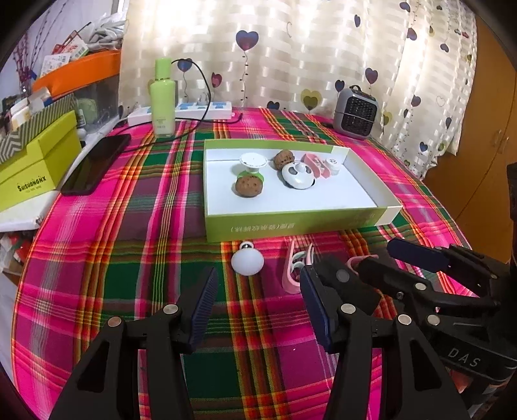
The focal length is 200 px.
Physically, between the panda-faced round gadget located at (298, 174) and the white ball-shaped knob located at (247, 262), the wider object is the panda-faced round gadget.
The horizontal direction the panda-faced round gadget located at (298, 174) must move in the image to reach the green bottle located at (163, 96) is left.
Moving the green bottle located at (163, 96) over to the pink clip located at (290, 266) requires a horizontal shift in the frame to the right.
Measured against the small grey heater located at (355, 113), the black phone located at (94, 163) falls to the left in the image.
